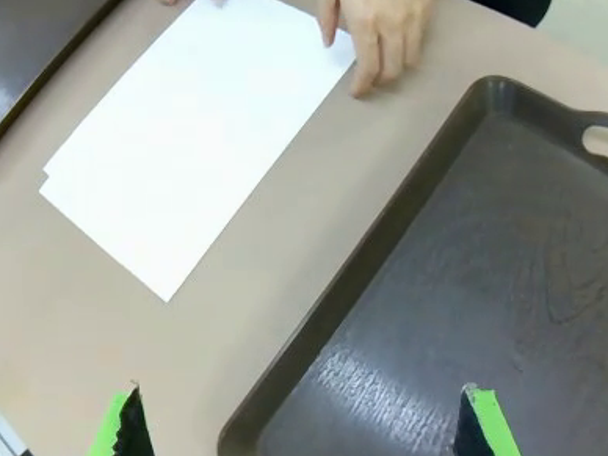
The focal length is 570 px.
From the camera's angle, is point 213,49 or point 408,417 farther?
point 213,49

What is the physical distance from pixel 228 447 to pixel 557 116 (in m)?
0.372

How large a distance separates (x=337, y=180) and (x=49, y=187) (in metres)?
0.306

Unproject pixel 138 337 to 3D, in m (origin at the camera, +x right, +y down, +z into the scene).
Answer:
(-0.143, 0.095, 0.472)

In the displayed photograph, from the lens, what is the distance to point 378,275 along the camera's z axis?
0.440 metres

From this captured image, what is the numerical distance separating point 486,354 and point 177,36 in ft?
1.471

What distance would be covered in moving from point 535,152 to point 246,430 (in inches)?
12.65

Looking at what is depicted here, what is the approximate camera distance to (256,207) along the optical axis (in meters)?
0.489

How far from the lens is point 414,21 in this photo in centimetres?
45.4

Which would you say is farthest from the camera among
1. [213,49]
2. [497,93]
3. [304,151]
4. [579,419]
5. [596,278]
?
[213,49]

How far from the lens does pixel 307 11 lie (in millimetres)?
555

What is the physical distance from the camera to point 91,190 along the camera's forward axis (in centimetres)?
54.0

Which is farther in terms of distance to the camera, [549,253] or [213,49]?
[213,49]

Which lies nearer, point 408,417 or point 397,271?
point 408,417

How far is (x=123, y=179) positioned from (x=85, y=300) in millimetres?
123

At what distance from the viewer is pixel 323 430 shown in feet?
1.340

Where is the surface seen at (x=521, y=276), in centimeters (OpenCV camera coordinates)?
(16.6, 3.7, 41.3)

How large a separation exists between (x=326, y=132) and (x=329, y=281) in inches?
5.76

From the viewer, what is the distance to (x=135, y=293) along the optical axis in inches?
19.19

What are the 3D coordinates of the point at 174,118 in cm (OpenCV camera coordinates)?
(-12.8, -10.9, 54.6)

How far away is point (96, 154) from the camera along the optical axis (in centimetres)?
55.6

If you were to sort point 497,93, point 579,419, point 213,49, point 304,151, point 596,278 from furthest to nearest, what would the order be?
point 213,49 > point 304,151 > point 497,93 > point 596,278 > point 579,419

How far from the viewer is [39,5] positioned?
2.168 ft
